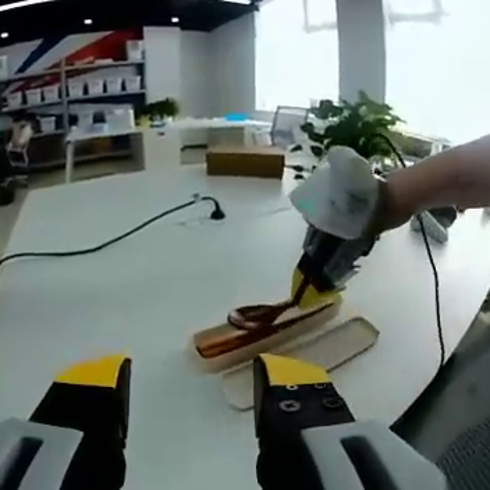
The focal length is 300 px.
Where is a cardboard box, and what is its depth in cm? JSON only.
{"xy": [227, 160], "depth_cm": 111.9}
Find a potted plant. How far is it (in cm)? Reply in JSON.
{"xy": [359, 125], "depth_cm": 94.4}
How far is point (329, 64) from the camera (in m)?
3.070
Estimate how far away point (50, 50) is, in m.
4.617
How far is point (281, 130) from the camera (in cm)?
310.2
